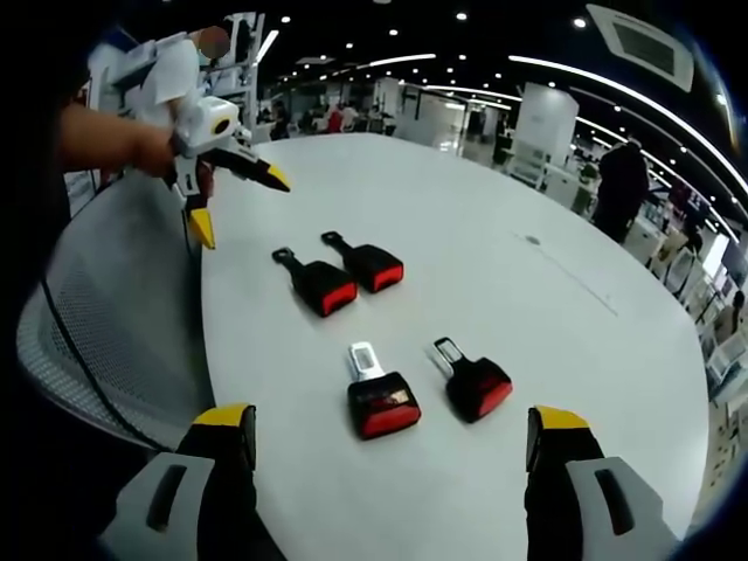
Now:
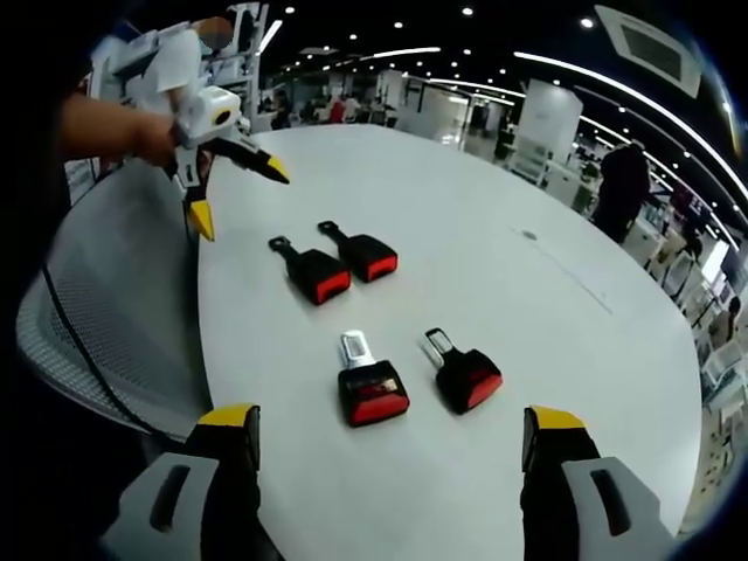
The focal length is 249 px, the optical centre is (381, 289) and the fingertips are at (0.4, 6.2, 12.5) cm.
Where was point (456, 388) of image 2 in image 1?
[466, 397]
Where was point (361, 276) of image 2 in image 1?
[367, 287]
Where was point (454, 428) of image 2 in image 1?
[465, 437]
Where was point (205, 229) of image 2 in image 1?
[206, 238]
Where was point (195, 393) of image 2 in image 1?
[200, 406]
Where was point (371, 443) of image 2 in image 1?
[382, 454]
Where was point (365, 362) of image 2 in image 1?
[374, 375]
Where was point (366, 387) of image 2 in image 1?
[377, 400]
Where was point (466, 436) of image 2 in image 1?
[477, 445]
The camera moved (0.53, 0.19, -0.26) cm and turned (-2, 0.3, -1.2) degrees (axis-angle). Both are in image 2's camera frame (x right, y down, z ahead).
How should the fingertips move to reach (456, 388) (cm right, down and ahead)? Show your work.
Same point in image 1: (466, 397)
Lens distortion: too large to triangulate
Depth ≈ 19.8 cm
Right of the camera ≈ 6.5 cm
Down from the camera ≈ 8.6 cm
Offset = (right, down, depth) − fingertips = (6.5, 8.6, 19.8) − (0.4, 6.2, 12.5) = (6.1, 2.4, 7.3) cm
If I closed now, would that point be between the fingertips? no
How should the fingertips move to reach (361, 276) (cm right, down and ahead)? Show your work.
Same point in image 1: (367, 287)
Lens distortion: small
Corrected for the turn = (367, 287) rotated by (2, -0.3, 1.2) degrees = (366, 278)
Shift in x = 366 − 361 = 5 px, too small to triangulate
Depth ≈ 30.8 cm
Right of the camera = (x − centre x) × depth ÷ focal length = (361 − 381) × 30.8 ÷ 249 = -2.5 cm
Down from the camera = (y − centre y) × depth ÷ focal length = (276 − 289) × 30.8 ÷ 249 = -1.6 cm
Offset = (right, down, depth) − fingertips = (-2.5, -1.6, 30.8) − (0.4, 6.2, 12.5) = (-2.9, -7.8, 18.3) cm
If I closed now, would that point be between the fingertips? no
